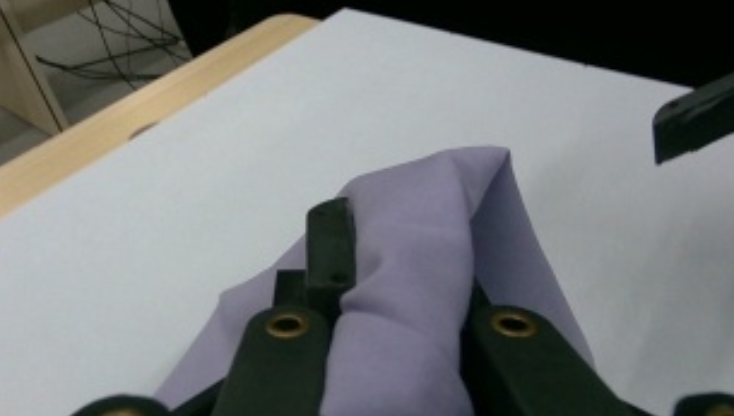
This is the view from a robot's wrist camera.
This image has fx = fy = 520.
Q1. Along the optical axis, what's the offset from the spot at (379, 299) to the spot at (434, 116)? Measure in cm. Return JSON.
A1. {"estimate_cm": 33.1}

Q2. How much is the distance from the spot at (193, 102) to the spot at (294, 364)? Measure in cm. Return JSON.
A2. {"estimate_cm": 41.0}

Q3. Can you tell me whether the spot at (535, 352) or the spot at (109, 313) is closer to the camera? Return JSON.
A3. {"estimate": "spot at (535, 352)"}

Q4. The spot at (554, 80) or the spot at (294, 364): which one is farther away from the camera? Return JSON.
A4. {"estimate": "spot at (554, 80)"}

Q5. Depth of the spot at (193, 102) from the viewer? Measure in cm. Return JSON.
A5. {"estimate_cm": 43.4}

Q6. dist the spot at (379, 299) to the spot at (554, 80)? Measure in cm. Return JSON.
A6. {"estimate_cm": 40.7}

